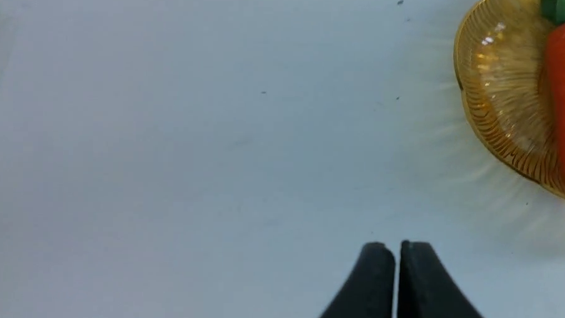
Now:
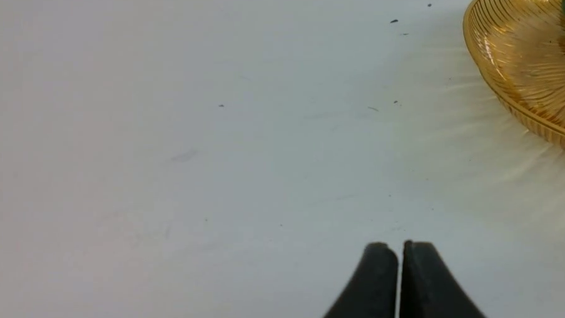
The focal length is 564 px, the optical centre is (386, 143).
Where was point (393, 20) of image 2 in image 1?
[400, 1]
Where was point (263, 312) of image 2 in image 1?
[305, 275]
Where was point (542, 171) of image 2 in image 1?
[496, 173]
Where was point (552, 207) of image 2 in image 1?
[497, 205]
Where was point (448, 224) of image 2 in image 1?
[425, 215]
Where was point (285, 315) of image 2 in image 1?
[319, 278]
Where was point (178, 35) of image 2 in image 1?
[218, 12]
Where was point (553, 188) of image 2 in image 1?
[501, 189]
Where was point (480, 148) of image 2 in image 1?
[455, 149]
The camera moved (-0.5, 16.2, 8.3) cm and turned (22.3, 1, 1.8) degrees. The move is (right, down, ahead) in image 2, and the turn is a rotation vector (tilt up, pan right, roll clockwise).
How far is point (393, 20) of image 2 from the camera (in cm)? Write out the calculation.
In image 1: (400, 1)
Lens distortion: small
Corrected for the turn = (400, 1) rotated by (-22.3, -1, -1.8) degrees = (389, 224)
Shift in y = 224 - 20 = 204 px
Pixels from centre = 224 - 143 = 81 px
Depth = (focal length * move down - pixels from centre * move ahead) / shift = (564 * 16.2 - 81 * 8.3) / 204 = (9136.8 - 672.3) / 204 = 8464.5 / 204 = 41.5 cm
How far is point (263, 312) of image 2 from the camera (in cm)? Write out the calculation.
In image 1: (305, 275)
Lens distortion: small
Corrected for the turn = (305, 275) rotated by (-22.3, -1, -1.8) degrees = (287, 549)
Shift in y = 549 - 312 = 237 px
Pixels from centre = 549 - 143 = 406 px
Depth = (focal length * move down - pixels from centre * move ahead) / shift = (564 * 16.2 - 406 * 8.3) / 237 = (9136.8 - 3369.8) / 237 = 5767 / 237 = 24.3 cm
